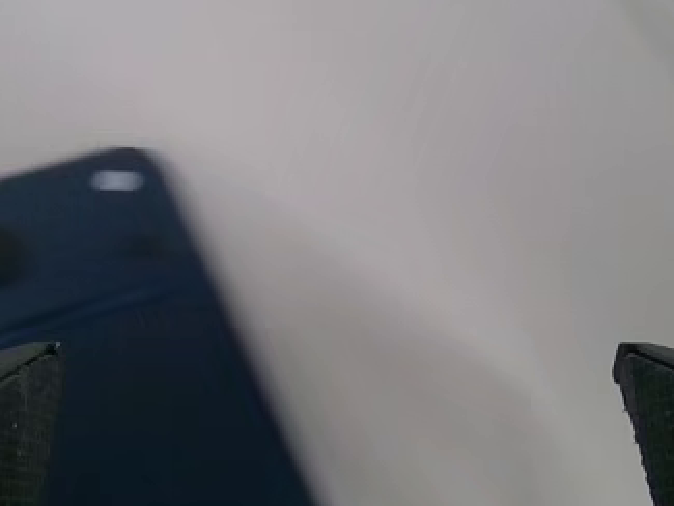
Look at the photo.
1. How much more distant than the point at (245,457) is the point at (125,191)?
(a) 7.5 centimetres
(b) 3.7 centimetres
(b) 3.7 centimetres
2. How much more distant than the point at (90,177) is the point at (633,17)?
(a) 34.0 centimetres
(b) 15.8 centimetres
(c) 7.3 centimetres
(c) 7.3 centimetres
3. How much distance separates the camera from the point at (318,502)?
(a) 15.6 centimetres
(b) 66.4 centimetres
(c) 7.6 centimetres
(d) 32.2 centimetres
(a) 15.6 centimetres
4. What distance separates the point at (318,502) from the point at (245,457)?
1.7 centimetres
